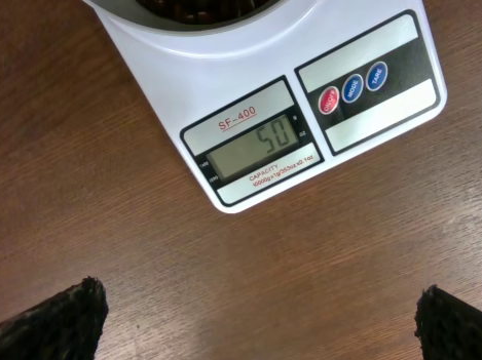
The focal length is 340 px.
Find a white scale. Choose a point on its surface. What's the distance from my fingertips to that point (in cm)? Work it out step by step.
Where the fingertips would meet: pixel (264, 303), depth ~ 9.5 cm
White scale: pixel (282, 90), depth ~ 18.5 cm
Ahead = object depth - fingertip depth = 18.5 - 9.5 = 9.0 cm
Right of the fingertips ~ 0.9 cm
Down from the fingertips ~ -8.6 cm
Distance = sqrt(ahead**2 + right**2 + down**2) = sqrt(9.0**2 + 0.9**2 + (-8.6)**2) = 12.5 cm
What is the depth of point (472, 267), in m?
0.24
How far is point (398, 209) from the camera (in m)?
0.23
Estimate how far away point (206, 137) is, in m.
0.19
